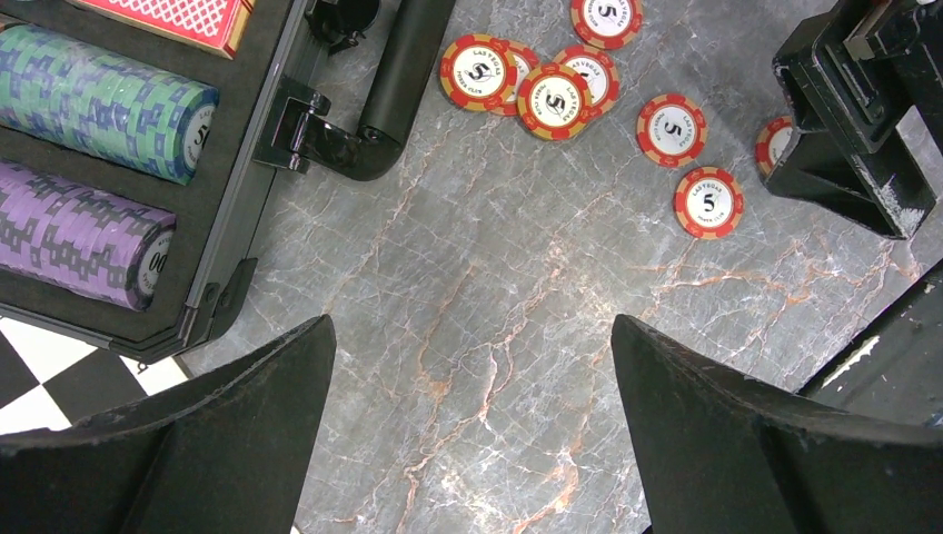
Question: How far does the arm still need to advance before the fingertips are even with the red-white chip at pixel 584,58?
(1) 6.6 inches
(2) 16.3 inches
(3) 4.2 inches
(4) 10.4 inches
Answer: (1) 6.6 inches

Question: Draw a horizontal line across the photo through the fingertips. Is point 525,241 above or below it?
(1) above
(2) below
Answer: (1) above

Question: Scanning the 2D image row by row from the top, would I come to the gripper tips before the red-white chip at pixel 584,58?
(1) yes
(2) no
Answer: (2) no

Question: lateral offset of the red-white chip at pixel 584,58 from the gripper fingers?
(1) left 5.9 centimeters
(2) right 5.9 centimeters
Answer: (2) right 5.9 centimeters

